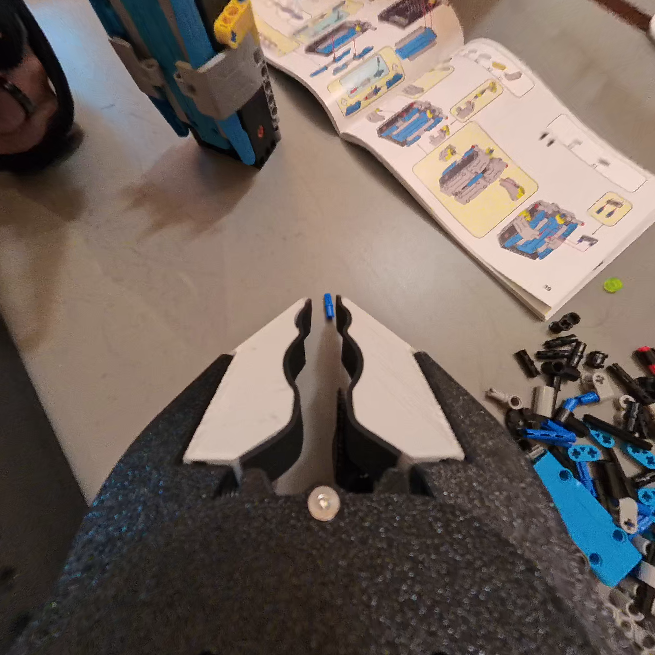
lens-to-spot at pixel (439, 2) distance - 20.6cm
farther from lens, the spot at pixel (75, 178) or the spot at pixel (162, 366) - the spot at pixel (75, 178)
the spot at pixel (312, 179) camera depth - 19.6cm
